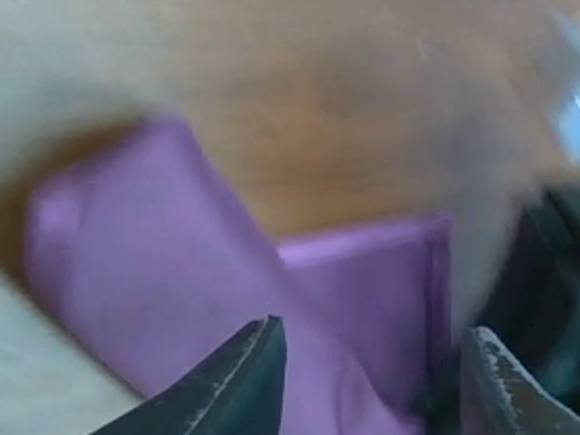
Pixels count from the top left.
Q1. Looking at this photo, what's the depth of the spot at pixel x=165, y=417? I need it in centimetres. Just the number.
A1. 10.0

Q2. Distance of the spot at pixel x=346, y=298 from the lens? I need it in centimetres. Just the number.
A2. 29.2

Q3. Checking: how far is the spot at pixel x=96, y=88 from my camera right now? I need it in centimetres. Just the number.
A3. 22.5

Q4. The spot at pixel x=466, y=32 is how far from the camera? I need it in centimetres. Just the number.
A4. 32.2

Q5. Let me know the depth of the spot at pixel x=391, y=63. I need it in centimetres. Just the number.
A5. 29.5

Q6. From the camera's viewpoint, is the spot at pixel x=522, y=234 closer in than the spot at pixel x=423, y=90?
A6. yep

